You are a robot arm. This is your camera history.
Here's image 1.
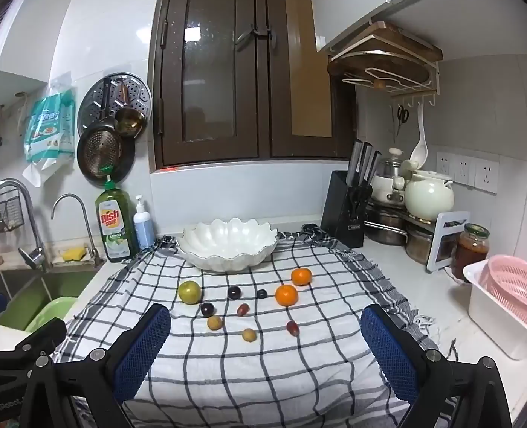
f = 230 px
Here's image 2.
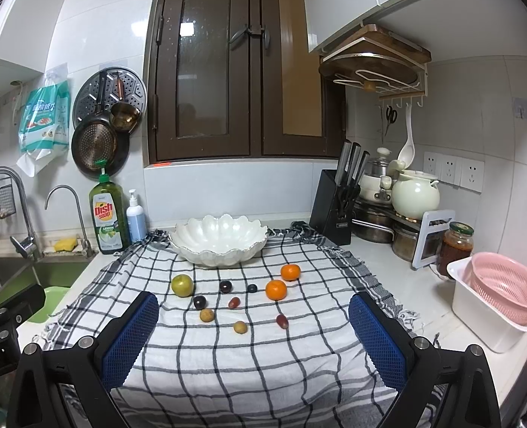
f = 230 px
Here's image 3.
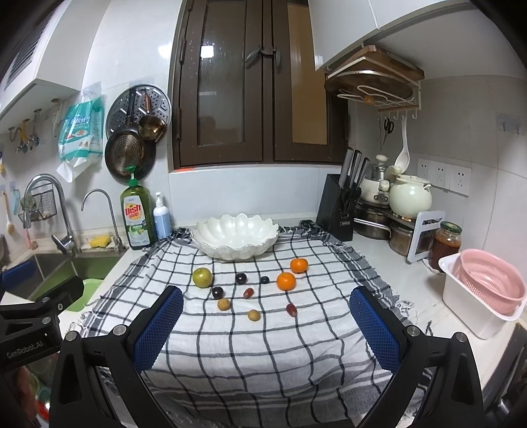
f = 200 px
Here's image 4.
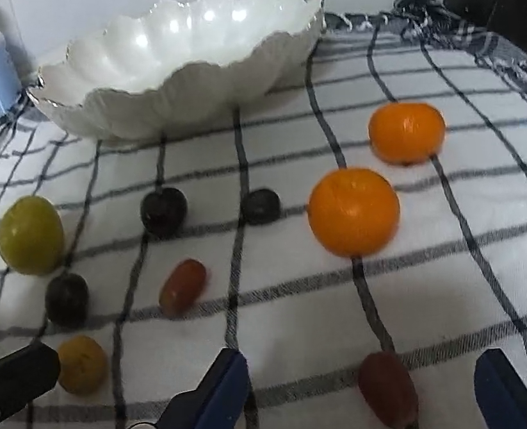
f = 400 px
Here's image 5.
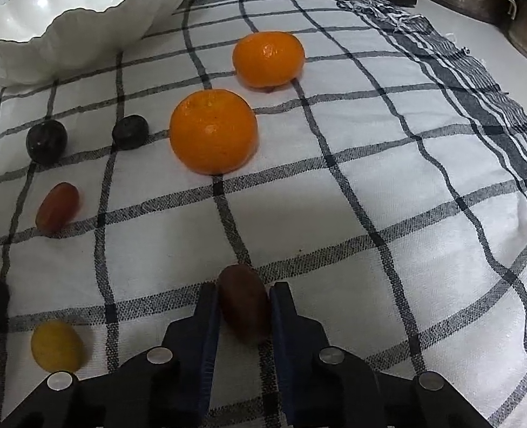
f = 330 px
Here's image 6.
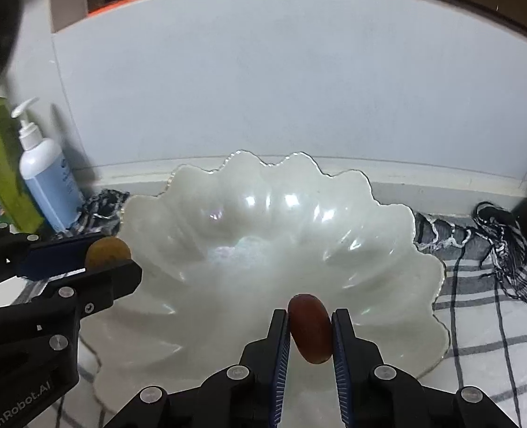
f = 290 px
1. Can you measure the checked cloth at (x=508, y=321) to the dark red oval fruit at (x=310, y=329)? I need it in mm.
~255 millimeters
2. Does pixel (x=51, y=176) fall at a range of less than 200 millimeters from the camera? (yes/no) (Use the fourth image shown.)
No.
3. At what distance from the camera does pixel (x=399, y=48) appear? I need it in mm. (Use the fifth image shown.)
260 millimeters from the camera.
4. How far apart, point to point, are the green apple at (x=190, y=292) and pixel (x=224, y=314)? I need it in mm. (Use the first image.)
It's about 82 millimeters.
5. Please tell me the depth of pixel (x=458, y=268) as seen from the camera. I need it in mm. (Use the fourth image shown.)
Pixel (x=458, y=268) sits about 171 millimeters away.
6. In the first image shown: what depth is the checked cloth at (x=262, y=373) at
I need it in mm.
Its depth is about 275 millimeters.
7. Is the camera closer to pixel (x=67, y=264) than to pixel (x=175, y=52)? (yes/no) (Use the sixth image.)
Yes.
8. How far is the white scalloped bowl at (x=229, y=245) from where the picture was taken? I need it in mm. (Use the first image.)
It's roughly 708 millimeters from the lens.
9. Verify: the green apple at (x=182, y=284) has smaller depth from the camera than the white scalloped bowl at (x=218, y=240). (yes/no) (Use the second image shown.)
Yes.
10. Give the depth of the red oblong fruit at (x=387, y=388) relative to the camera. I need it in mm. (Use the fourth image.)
Close to 128 millimeters.
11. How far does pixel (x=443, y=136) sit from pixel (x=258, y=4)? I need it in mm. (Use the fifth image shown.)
I get 251 millimeters.
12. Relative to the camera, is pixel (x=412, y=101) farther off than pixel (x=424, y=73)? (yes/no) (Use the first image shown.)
Yes.
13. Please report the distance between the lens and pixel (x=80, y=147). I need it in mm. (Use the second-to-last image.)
Approximately 183 millimeters.
